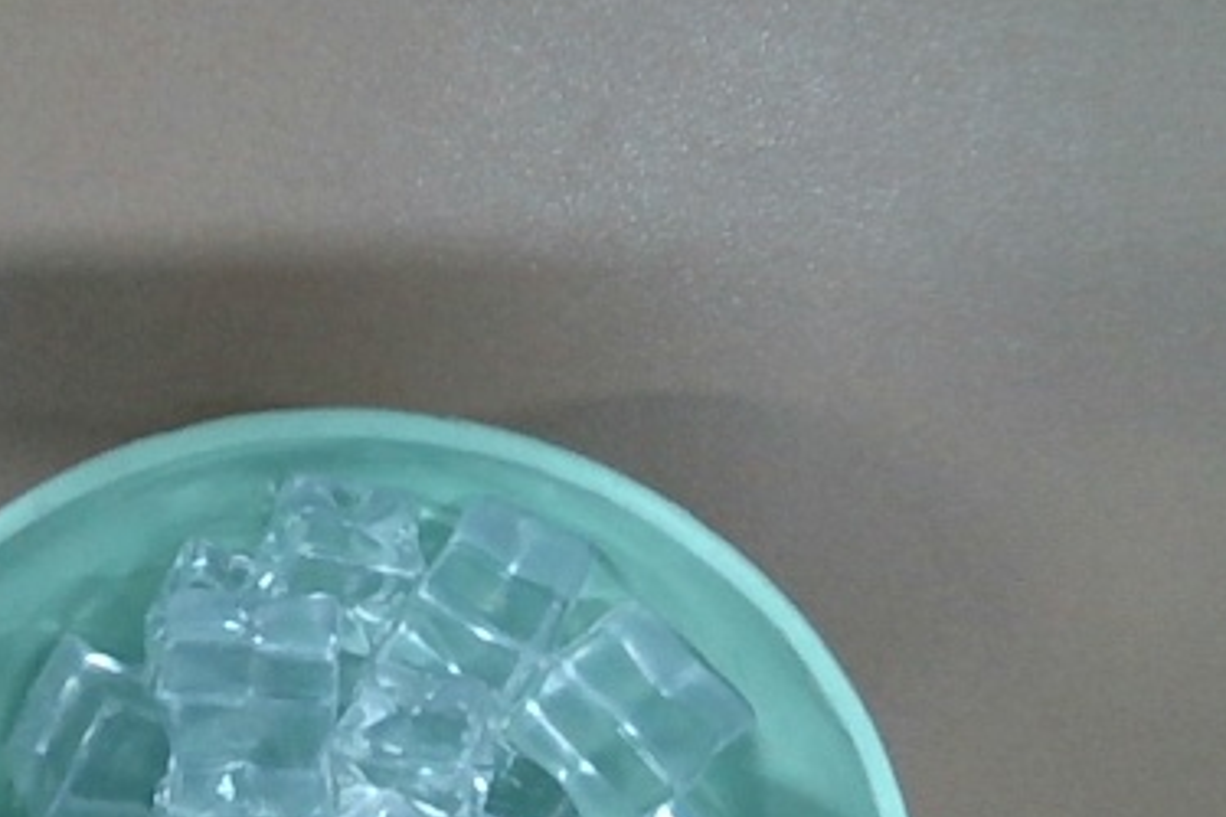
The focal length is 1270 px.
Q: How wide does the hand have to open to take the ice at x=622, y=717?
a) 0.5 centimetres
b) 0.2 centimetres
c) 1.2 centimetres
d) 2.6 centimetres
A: d)
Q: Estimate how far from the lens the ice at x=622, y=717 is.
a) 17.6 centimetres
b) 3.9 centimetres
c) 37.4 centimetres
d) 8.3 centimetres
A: a)
